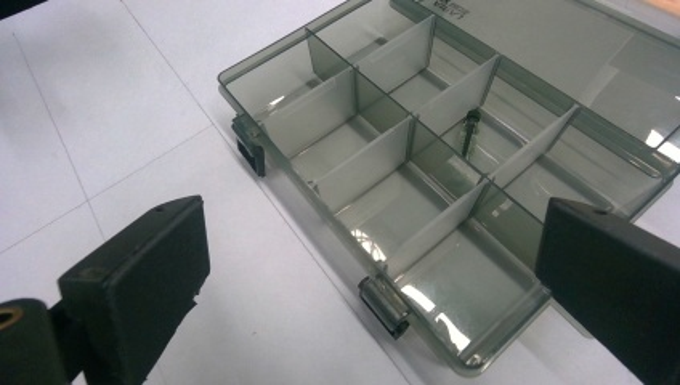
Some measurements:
**Now find how far the small dark screw at <469, 127> is from point <544, 53>. Use cm. Use a full sentence.**
A straight line from point <544, 53> to the small dark screw at <469, 127> would be 9.4 cm long.

**is point <167, 188> further away than 10 cm from cam**
Yes

**Point <390, 350> is how far from the camera? Use cm. Use a full sentence.**
In this image, the depth of point <390, 350> is roughly 16.4 cm.

**I'd like the distance from the camera to the small dark screw at <469, 127>. Use cm. Use a full sentence.**
From the viewpoint of this photo, the small dark screw at <469, 127> is 20.8 cm away.

